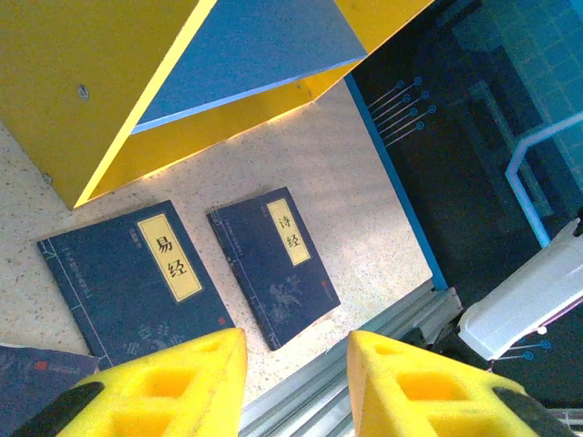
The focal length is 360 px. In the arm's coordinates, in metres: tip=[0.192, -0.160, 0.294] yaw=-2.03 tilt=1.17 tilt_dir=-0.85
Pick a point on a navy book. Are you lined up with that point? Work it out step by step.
Navy book: pixel (268, 246)
Where the gripper would land, going straight down: (60, 399)
Offset right in the image: about 0.185 m
Offset up in the image: about 0.192 m
Image right, in the arm's axes = (cos(yaw), sin(yaw)) = (cos(-2.03), sin(-2.03)) = (-0.443, -0.896)
Image up, in the arm's axes = (-sin(yaw), cos(yaw)) = (0.896, -0.443)
Move = offset right * image right + offset up * image up = 0.185 * (-0.443, -0.896) + 0.192 * (0.896, -0.443) = (0.090, -0.251) m
Goal = tip + move = (0.192, -0.160) + (0.090, -0.251) = (0.282, -0.411) m
Length of the move = sqrt(0.090^2 + (-0.251)^2) = 0.267 m
Lined up (within 0.02 m)? 0.267 >= 0.02, so no
